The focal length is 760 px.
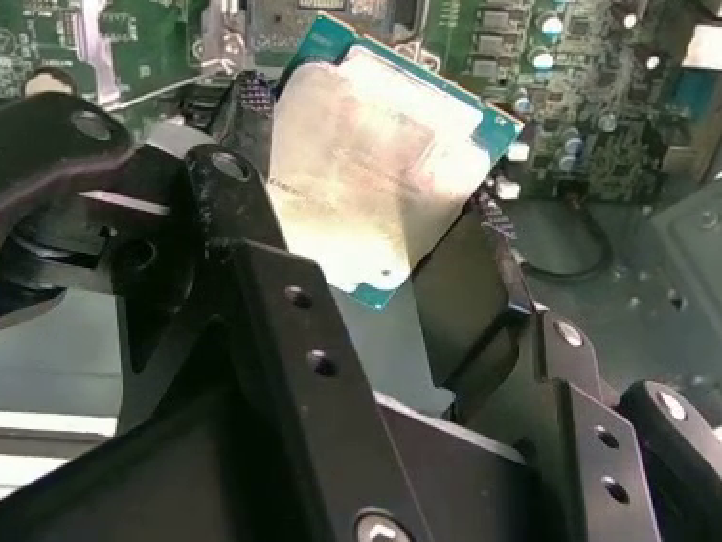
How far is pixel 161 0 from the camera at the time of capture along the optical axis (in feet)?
0.958

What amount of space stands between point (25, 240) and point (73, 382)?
0.498 feet

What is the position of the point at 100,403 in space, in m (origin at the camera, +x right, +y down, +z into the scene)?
(-0.079, 0.040, 0.230)

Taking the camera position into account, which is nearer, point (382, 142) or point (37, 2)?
point (382, 142)

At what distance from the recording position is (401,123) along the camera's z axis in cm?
13.8

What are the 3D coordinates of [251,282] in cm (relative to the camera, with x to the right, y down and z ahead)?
(-1.2, 0.1, 8.5)

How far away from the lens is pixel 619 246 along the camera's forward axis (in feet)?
1.091

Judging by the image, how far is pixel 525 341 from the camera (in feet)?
0.392

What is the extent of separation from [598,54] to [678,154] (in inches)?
2.06

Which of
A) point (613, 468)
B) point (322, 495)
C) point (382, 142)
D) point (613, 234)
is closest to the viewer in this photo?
point (322, 495)

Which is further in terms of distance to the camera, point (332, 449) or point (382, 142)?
point (382, 142)

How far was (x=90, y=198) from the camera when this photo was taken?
97 mm

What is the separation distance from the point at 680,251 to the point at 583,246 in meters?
0.047

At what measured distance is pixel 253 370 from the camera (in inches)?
3.05

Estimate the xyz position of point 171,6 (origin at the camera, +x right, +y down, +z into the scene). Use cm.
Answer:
(-7.6, -10.6, 29.3)

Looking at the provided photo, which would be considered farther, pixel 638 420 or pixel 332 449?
pixel 638 420

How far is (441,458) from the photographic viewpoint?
8.7 centimetres

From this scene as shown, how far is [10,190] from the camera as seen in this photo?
0.082 meters

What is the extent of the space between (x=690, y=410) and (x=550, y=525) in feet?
0.149

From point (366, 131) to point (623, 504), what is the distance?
0.078m

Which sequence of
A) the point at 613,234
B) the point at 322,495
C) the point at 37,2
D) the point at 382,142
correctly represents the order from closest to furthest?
1. the point at 322,495
2. the point at 382,142
3. the point at 37,2
4. the point at 613,234

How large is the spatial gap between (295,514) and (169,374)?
37mm

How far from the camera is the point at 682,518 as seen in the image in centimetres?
10.5
